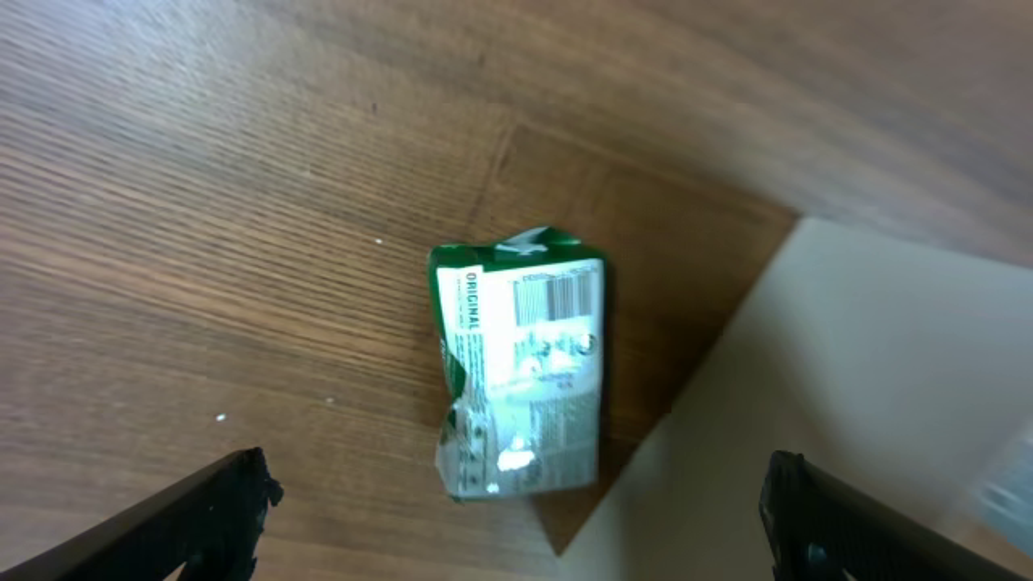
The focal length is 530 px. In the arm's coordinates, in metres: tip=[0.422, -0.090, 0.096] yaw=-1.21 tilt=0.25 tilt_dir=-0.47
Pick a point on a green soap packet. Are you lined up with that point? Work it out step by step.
Green soap packet: at (520, 384)
Going straight down, the gripper lands at: (471, 337)
Gap right in the picture ≈ 0.016 m
Gap up in the picture ≈ -0.018 m
Picture right, in the arm's axes = (cos(yaw), sin(yaw)) = (cos(-1.21), sin(-1.21)) = (0.353, -0.936)
Picture up, in the arm's axes = (-sin(yaw), cos(yaw)) = (0.936, 0.353)
Move = gap right × picture right + gap up × picture up = 0.016 × (0.353, -0.936) + (-0.018) × (0.936, 0.353) = (-0.011, -0.021) m
Goal = tip + move = (0.422, -0.090) + (-0.011, -0.021) = (0.411, -0.111) m
Length of the move = √((-0.011)² + (-0.021)²) = 0.024 m
Lined up (within 0.02 m)? 0.024 ≥ 0.02, so no
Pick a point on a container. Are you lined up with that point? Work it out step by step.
Container: at (880, 372)
Going straight down, the gripper lands at: (471, 337)
Gap right in the picture ≈ 0.115 m
Gap up in the picture ≈ -0.004 m
Picture right, in the arm's axes = (cos(yaw), sin(yaw)) = (cos(-1.21), sin(-1.21)) = (0.353, -0.936)
Picture up, in the arm's axes = (-sin(yaw), cos(yaw)) = (0.936, 0.353)
Move = gap right × picture right + gap up × picture up = 0.115 × (0.353, -0.936) + (-0.004) × (0.936, 0.353) = (0.037, -0.109) m
Goal = tip + move = (0.422, -0.090) + (0.037, -0.109) = (0.459, -0.199) m
Length of the move = √(0.037² + (-0.109)²) = 0.115 m
Lined up (within 0.02 m)? 0.115 ≥ 0.02, so no
